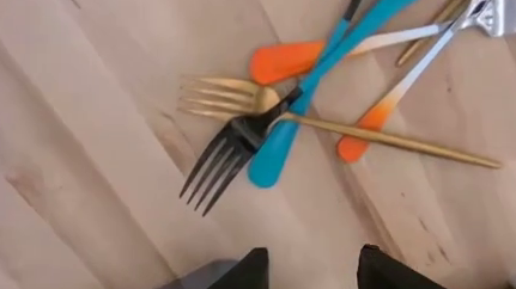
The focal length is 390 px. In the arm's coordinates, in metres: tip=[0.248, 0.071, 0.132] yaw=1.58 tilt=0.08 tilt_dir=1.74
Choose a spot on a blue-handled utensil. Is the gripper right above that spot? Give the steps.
Blue-handled utensil: pixel (279, 143)
Spot straight below the gripper: (279, 147)
Offset right in the image ≈ 0.000 m
Offset up in the image ≈ 0.003 m
Image right, in the arm's axes = (cos(yaw), sin(yaw)) = (cos(1.58), sin(1.58)) = (-0.009, 1.000)
Image up, in the arm's axes = (-sin(yaw), cos(yaw)) = (-1.000, -0.009)
Move = offset right × image right + offset up × image up = 0.000 × (-0.009, 1.000) + 0.003 × (-1.000, -0.009) = (-0.003, 0.000) m
Target = tip + move = (0.248, 0.071) + (-0.003, 0.000) = (0.245, 0.071) m
Distance to move = √((-0.003)² + 0.000²) = 0.003 m
Lined up (within 0.02 m)? 0.003 < 0.02, so yes
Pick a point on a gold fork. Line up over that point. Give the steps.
Gold fork: pixel (234, 97)
Spot straight below the gripper: (279, 147)
Offset right in the image ≈ -0.028 m
Offset up in the image ≈ 0.031 m
Image right, in the arm's axes = (cos(yaw), sin(yaw)) = (cos(1.58), sin(1.58)) = (-0.009, 1.000)
Image up, in the arm's axes = (-sin(yaw), cos(yaw)) = (-1.000, -0.009)
Move = offset right × image right + offset up × image up = -0.028 × (-0.009, 1.000) + 0.031 × (-1.000, -0.009) = (-0.031, -0.028) m
Target = tip + move = (0.248, 0.071) + (-0.031, -0.028) = (0.217, 0.043) m
Distance to move = √((-0.031)² + (-0.028)²) = 0.042 m
Lined up before the move (within 0.02 m)? 0.042 ≥ 0.02, so no
